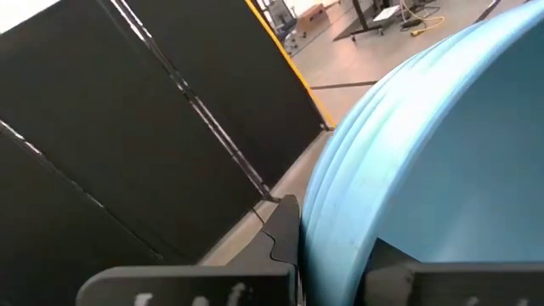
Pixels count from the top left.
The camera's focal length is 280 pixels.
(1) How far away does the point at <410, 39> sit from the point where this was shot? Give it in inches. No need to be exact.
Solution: 127 in
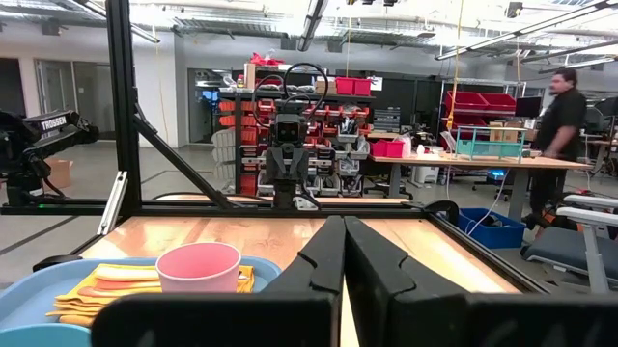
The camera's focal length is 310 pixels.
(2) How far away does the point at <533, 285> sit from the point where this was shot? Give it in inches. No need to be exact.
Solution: 18 in
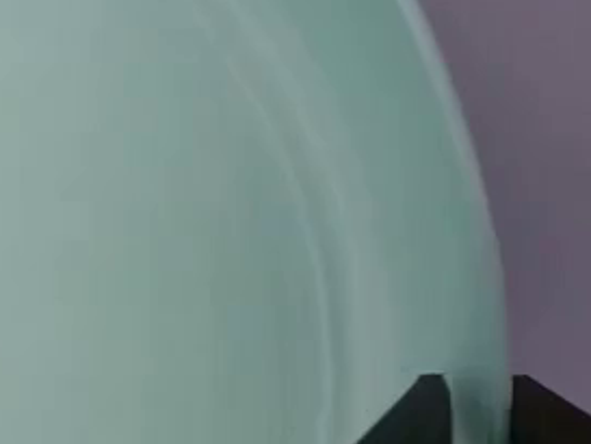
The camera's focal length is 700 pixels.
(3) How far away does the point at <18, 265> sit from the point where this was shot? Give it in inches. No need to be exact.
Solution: 6 in
